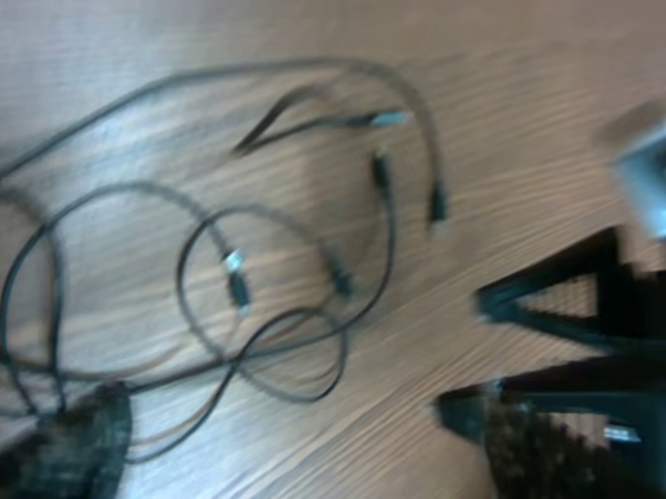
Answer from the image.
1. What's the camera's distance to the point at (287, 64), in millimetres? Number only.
326
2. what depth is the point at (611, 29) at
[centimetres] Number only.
53.6
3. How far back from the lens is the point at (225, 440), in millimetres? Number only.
333
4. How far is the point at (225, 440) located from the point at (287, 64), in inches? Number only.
11.1
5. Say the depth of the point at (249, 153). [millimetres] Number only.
318
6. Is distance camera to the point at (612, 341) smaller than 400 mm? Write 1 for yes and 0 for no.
1
